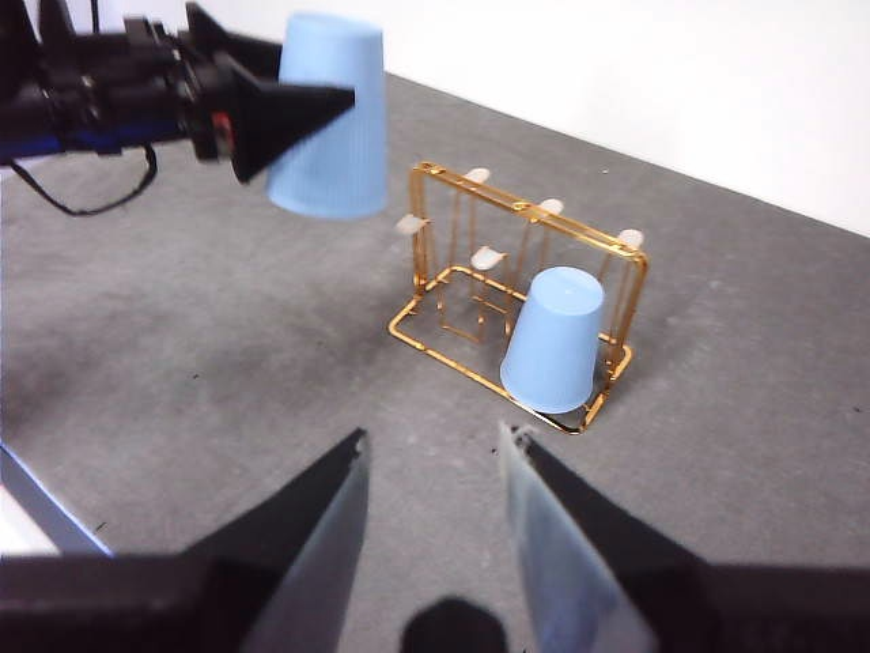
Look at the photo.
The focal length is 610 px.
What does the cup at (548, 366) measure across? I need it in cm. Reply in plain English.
The real width of the cup at (548, 366) is roughly 6.8 centimetres.

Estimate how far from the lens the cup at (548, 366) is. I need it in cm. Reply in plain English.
Measured from the camera, the cup at (548, 366) is 49.0 centimetres away.

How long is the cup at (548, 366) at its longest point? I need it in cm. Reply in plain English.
The longest measurement of the cup at (548, 366) is around 12.3 centimetres.

